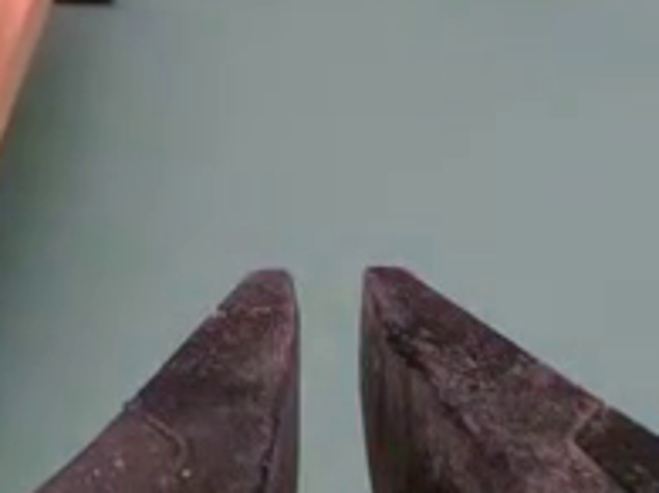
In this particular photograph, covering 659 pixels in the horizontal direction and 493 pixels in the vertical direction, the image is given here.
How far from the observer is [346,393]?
302 millimetres

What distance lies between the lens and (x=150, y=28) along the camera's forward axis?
365 millimetres

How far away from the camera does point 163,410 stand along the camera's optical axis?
0.248 ft

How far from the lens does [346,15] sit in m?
0.361

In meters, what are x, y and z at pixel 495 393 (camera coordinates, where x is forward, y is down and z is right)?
(0.080, 0.010, 0.011)

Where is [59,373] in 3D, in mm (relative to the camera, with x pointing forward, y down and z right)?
(311, 36, -78)

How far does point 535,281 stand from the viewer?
313 millimetres

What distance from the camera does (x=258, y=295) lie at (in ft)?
0.328

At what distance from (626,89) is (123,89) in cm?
15.9

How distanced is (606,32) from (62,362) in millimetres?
196

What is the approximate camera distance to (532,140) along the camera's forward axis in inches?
13.12

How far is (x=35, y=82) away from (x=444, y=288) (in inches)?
6.06

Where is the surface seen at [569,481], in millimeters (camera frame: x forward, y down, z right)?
(68, 14, 14)

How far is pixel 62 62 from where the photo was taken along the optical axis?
36.2 cm

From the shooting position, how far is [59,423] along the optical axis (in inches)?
11.99
